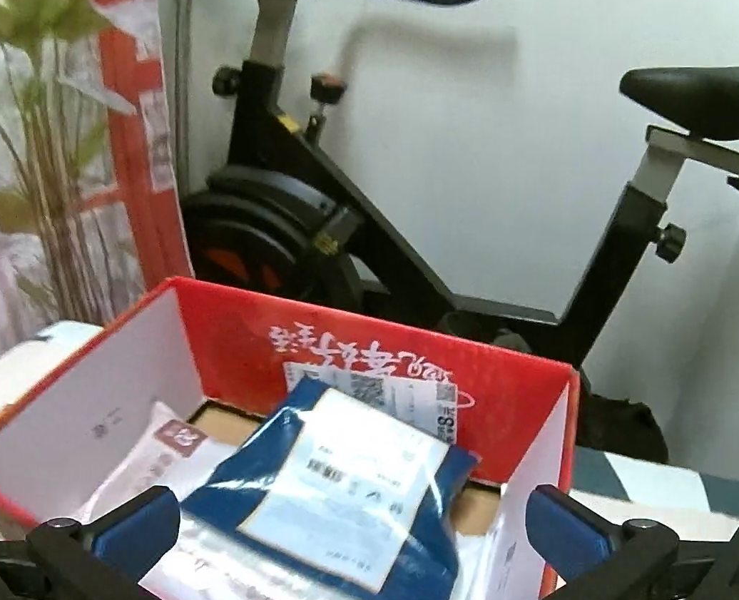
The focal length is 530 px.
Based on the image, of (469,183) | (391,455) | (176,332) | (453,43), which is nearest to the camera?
(391,455)

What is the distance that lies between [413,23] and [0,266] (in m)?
0.793

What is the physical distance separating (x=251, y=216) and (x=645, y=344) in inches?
31.79

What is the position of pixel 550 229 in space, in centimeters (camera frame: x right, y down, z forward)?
(34.2, -13.9, 96.7)

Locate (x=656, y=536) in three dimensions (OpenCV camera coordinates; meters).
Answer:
(0.055, 0.043, 0.082)

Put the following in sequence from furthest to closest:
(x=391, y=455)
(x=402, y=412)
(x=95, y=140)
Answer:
(x=95, y=140) → (x=402, y=412) → (x=391, y=455)

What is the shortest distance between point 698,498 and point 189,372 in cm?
44.5

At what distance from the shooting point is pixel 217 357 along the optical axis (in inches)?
16.07

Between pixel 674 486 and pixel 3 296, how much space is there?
2.306 feet

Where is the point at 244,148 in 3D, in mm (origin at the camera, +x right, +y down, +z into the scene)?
(-197, -245, 814)

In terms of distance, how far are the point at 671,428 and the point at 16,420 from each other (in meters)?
1.159

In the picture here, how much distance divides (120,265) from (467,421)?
52.2cm

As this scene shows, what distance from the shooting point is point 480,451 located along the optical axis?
1.160 ft

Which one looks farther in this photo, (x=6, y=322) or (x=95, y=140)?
(x=95, y=140)

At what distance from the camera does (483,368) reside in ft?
1.073

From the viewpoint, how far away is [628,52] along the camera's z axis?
2.524 ft

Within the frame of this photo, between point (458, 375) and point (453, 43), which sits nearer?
point (458, 375)

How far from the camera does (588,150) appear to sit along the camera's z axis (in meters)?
0.874

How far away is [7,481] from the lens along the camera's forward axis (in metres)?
0.247

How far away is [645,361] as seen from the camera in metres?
1.009

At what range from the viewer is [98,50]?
53.8 cm

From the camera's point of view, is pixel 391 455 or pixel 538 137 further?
pixel 538 137

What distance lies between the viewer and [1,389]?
0.454 meters
